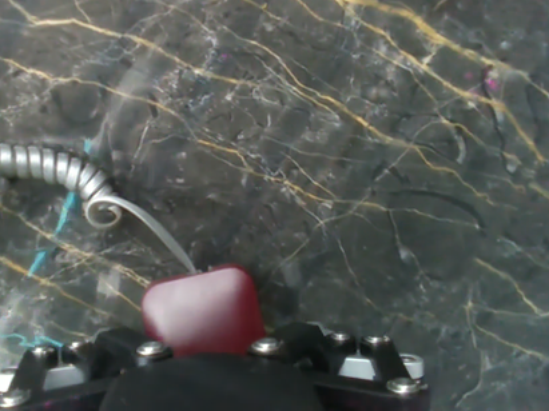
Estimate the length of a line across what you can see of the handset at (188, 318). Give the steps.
Actual size ~ 4.6 cm
Endpoints: (146, 328), (258, 303)
Apparent size = sqrt((258 - 146)**2 + (328 - 303)**2) = 115 px
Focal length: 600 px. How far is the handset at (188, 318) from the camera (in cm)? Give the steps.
Distance = focal length * actual size / apparent size = 600 * 4.6 / 115 = 24.0 cm
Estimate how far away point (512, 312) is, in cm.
27.5
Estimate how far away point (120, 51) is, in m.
0.242
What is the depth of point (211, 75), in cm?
24.6
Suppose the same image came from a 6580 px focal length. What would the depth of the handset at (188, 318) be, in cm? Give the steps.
Distance = focal length * actual size / apparent size = 6580 * 4.6 / 115 = 263.2 cm
